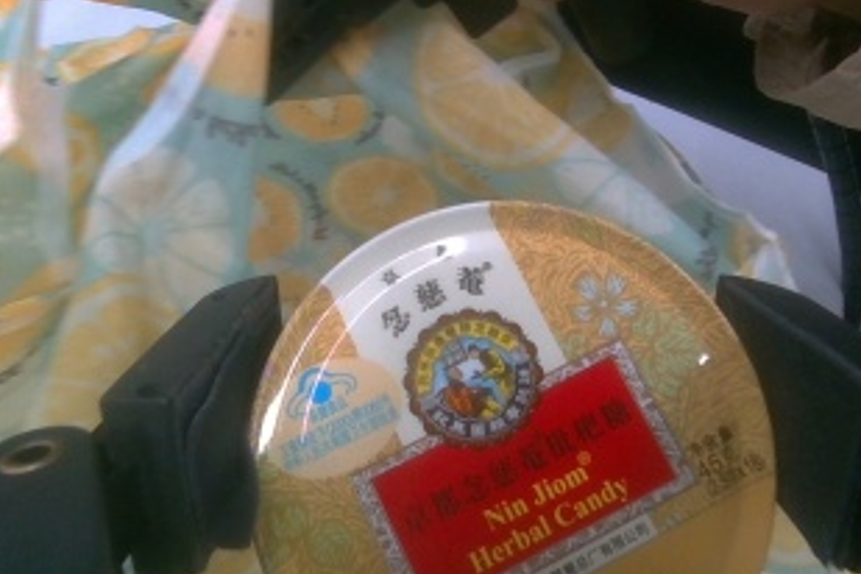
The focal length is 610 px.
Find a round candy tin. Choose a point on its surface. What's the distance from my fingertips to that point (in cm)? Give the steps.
Where the fingertips would meet: pixel (489, 316), depth: about 11.4 cm
Round candy tin: pixel (514, 444), depth: about 6.7 cm
Forward = object depth - fingertip depth = 6.7 - 11.4 = -4.7 cm
Right of the fingertips: about -0.1 cm
Down from the fingertips: about 1.1 cm
Distance = sqrt(forward^2 + right^2 + down^2) = sqrt((-4.7)^2 + (-0.1)^2 + 1.1^2) = 4.8 cm
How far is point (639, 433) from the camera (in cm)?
6.7
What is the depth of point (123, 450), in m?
0.062
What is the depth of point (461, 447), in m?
0.067
